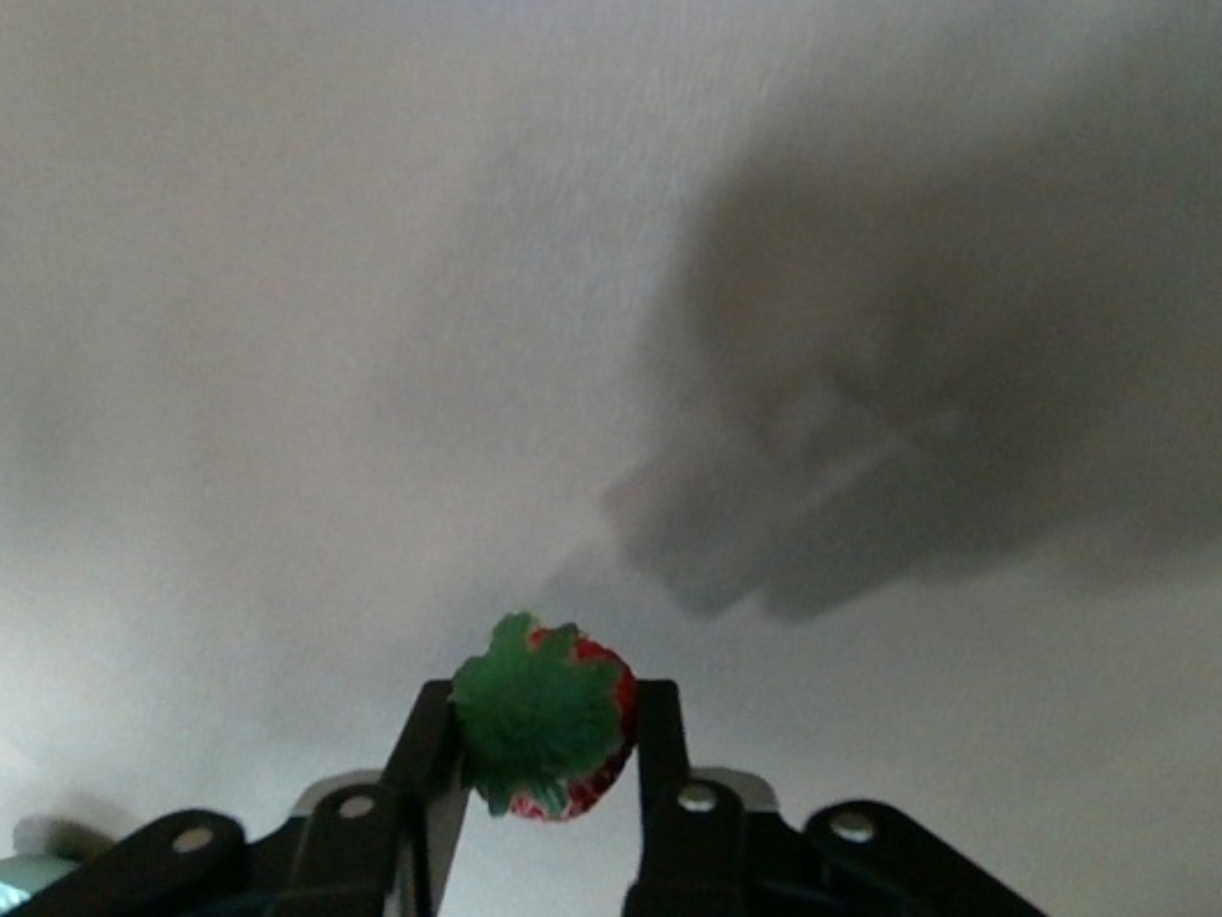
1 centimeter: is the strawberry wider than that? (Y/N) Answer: Y
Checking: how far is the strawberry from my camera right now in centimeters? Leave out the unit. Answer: 14.0
